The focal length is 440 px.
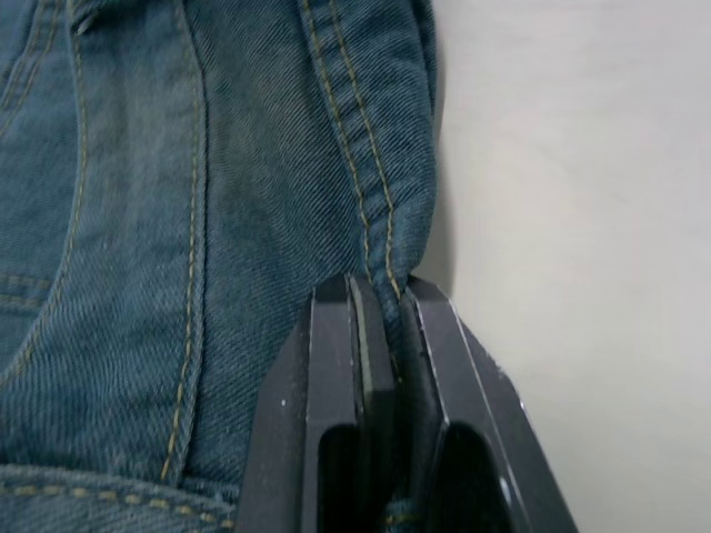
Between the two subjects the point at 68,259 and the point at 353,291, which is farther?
the point at 68,259

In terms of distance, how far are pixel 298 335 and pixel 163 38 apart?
0.116 metres

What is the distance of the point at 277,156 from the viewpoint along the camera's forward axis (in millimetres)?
112

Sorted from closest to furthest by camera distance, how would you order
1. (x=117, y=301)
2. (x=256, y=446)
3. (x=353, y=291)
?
1. (x=256, y=446)
2. (x=353, y=291)
3. (x=117, y=301)

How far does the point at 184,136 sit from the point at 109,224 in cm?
3.1

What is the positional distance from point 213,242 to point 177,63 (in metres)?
0.064

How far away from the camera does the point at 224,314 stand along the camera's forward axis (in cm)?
9.7

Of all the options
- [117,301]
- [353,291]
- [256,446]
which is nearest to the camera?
[256,446]

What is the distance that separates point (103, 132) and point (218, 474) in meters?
0.107

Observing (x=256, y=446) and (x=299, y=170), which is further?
(x=299, y=170)

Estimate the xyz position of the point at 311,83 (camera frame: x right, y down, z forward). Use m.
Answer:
(-0.011, -0.048, 0.113)

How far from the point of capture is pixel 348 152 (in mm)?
101

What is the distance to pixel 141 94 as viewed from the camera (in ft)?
0.434

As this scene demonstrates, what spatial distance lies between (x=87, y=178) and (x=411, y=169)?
9.1 centimetres

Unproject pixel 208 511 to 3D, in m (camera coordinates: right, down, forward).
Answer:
(-0.024, 0.041, 0.072)

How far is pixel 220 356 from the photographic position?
0.299 feet

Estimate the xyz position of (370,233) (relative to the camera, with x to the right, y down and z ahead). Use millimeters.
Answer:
(3, -7, 95)

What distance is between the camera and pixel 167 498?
7.2 cm

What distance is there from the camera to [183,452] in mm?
78

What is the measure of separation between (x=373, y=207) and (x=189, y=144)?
5.8 cm

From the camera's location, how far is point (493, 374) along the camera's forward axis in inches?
2.58

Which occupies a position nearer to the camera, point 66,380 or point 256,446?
point 256,446

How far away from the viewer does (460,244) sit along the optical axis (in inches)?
4.25
